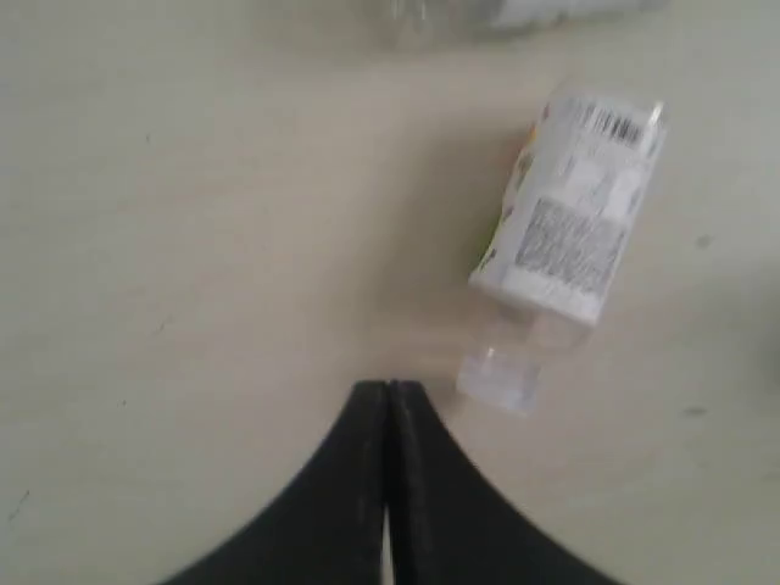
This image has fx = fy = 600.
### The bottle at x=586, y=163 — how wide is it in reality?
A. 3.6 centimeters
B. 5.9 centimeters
B

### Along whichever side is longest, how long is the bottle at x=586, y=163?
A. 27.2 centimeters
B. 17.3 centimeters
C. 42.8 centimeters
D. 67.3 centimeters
B

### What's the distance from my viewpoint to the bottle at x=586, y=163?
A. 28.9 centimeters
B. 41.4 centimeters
A

